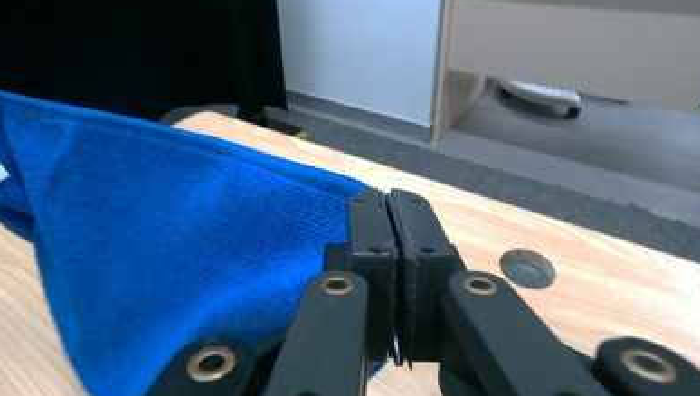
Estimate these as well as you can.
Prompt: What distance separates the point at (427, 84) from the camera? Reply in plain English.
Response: The estimated depth of the point at (427, 84) from the camera is 153.3 cm.

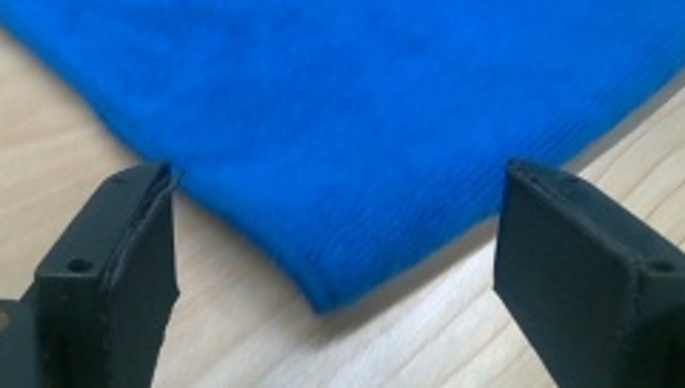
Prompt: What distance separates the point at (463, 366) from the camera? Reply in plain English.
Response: The estimated depth of the point at (463, 366) from the camera is 15.5 cm.

